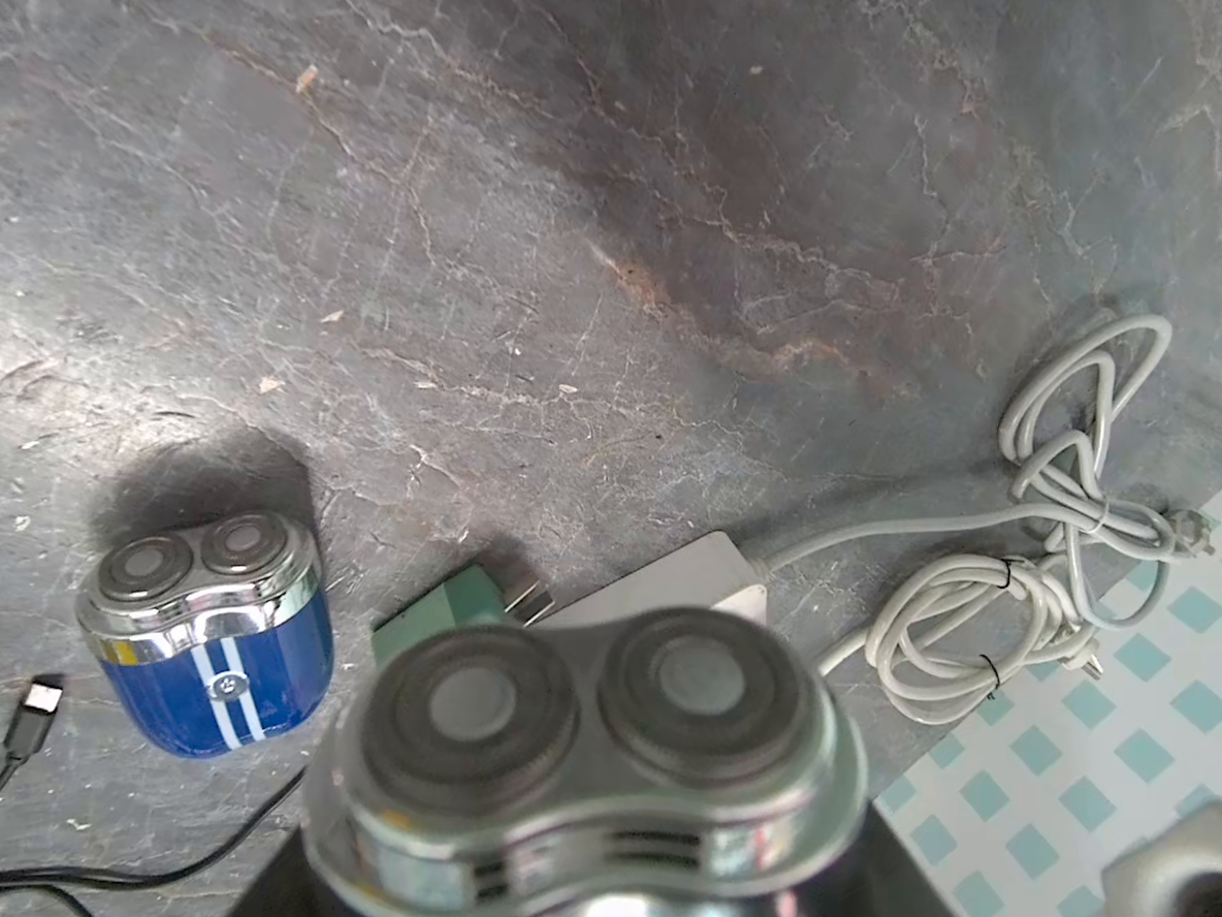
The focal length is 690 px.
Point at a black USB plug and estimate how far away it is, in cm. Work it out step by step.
Location: (28, 733)
Endpoints: (16, 761), (50, 676)
Size in the image = √((50 − 16)² + (761 − 676)²) = 92 px
Real size ≈ 2.7 cm
Distance = focal length × real size / size in the image = 690 × 2.7 / 92 = 20.3 cm
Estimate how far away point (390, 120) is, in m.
0.162
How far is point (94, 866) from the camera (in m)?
0.246
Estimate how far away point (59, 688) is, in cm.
19.9
